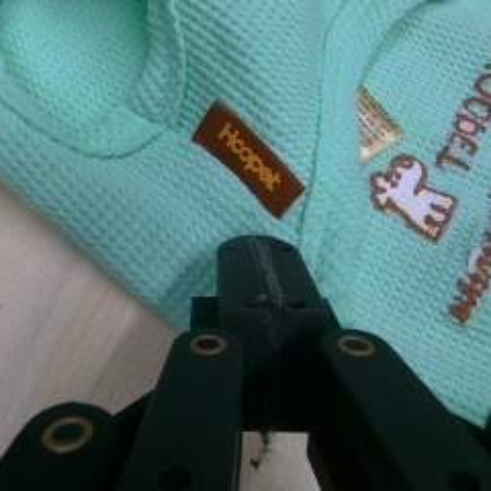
How long would a straight line from the brown label at (226, 136) to the small mint-green garment at (74, 86) be? Answer in a sentence. -> They're about 0.036 metres apart.
how long is the brown label at (226, 136) actually, not in the image
Answer in a sentence. -> I'd put the brown label at (226, 136) at 0.027 metres.
